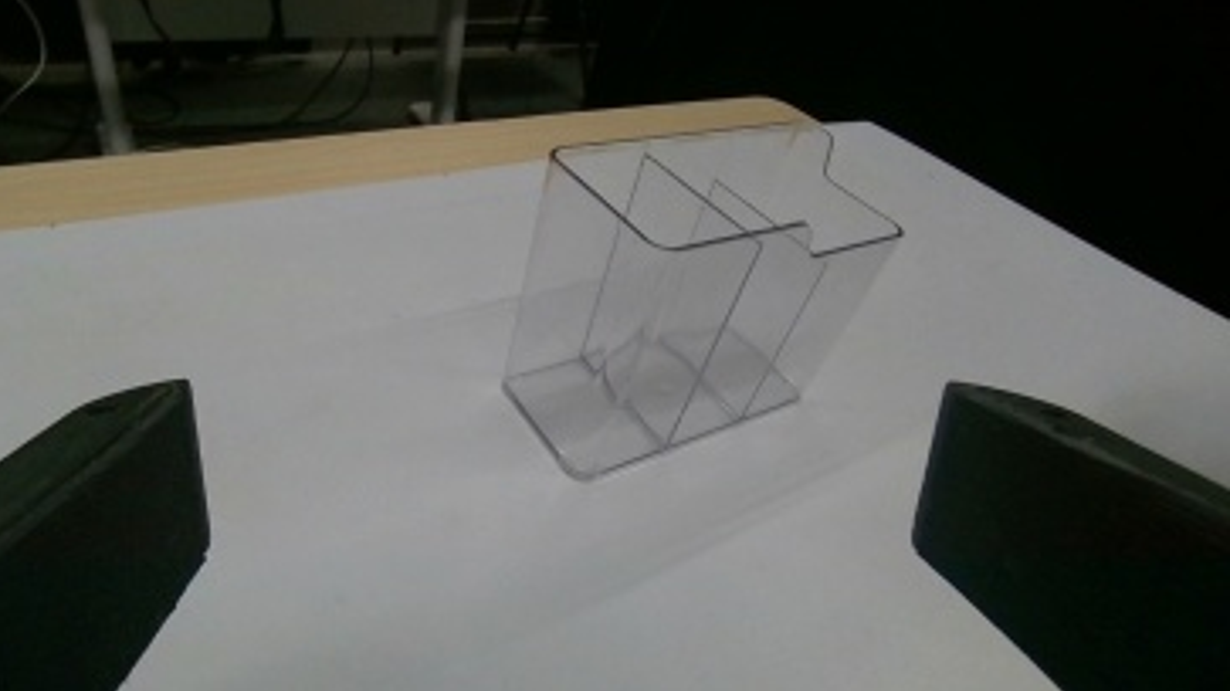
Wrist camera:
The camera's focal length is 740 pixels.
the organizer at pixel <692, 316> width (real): 14.7 centimetres
